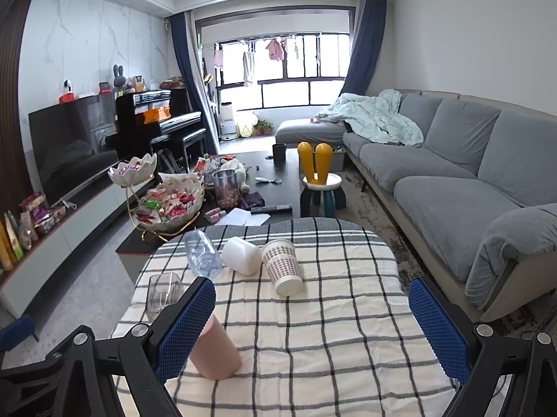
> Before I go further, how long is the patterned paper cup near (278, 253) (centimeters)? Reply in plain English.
That's around 10.6 cm.
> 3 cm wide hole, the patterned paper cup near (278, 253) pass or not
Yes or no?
no
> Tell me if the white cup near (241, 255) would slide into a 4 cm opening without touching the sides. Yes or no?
no
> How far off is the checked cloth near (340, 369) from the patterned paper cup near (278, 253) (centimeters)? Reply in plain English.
22.8 cm
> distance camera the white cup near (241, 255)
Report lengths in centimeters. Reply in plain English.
The depth is 44.3 cm.
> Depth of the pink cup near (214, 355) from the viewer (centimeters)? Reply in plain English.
Close to 24.8 cm.
